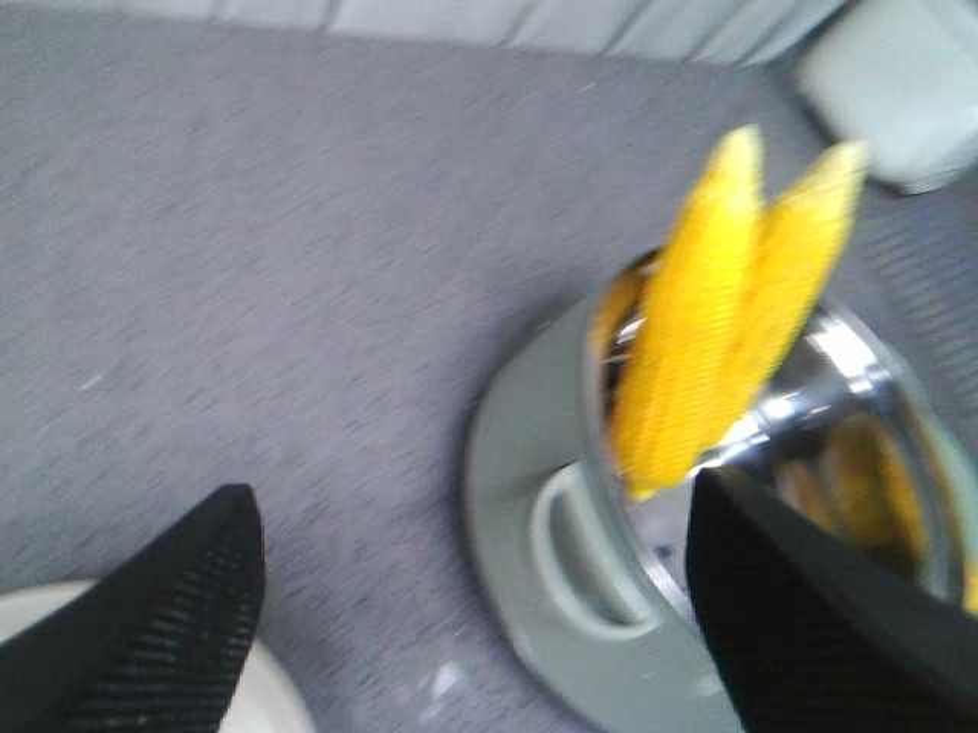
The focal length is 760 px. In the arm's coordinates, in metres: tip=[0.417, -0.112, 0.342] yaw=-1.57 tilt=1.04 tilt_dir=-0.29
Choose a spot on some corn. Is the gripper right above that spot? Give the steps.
Corn: pixel (691, 298)
Where the gripper would land: (172, 723)
Offset right in the picture ≈ 0.175 m
Offset up in the picture ≈ 0.175 m
Picture right, in the arm's axes = (cos(yaw), sin(yaw)) = (cos(-1.57), sin(-1.57)) = (0.001, -1.000)
Picture up, in the arm's axes = (-sin(yaw), cos(yaw)) = (1.000, 0.001)
Move = offset right × picture right + offset up × picture up = 0.175 × (0.001, -1.000) + 0.175 × (1.000, 0.001) = (0.175, -0.175) m
Target = tip + move = (0.417, -0.112) + (0.175, -0.175) = (0.592, -0.287) m
Distance to move = √(0.175² + (-0.175)²) = 0.247 m
Lined up (within 0.02 m)? 0.247 ≥ 0.02, so no
